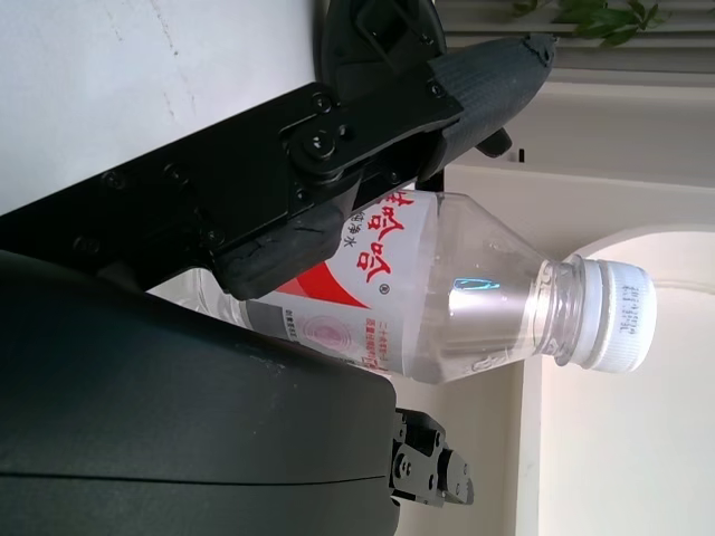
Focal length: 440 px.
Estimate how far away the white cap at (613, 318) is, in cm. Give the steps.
Actual size ≈ 1.7 cm
Edges: (582, 311), (654, 328)
Size in the image = sqrt((654 - 582)^2 + (328 - 311)^2) = 74 px
Depth = focal length * actual size / size in the image = 440 * 1.7 / 74 = 10.1 cm
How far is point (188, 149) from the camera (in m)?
0.07
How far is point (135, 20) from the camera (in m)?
0.16
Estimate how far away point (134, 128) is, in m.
0.16
